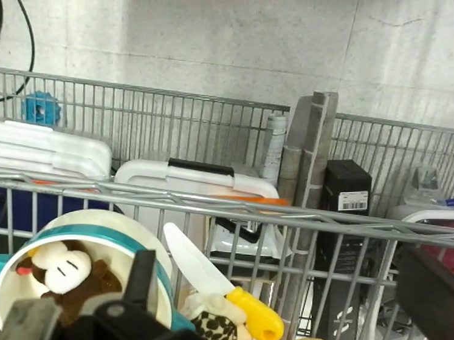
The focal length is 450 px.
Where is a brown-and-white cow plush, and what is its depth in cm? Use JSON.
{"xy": [75, 278], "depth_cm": 32.6}
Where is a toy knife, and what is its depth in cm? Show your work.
Location: (202, 274)
Edges: (165, 239), (279, 339)
Size in pixels = √((279 − 165)² + (339 − 239)²) = 152 px
True size ≈ 12.4 cm
Depth = focal length × true size / size in pixels = 450 × 12.4 / 152 = 36.7 cm
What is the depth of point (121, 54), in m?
1.00
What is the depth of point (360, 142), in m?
0.92
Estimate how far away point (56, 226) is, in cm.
30.9
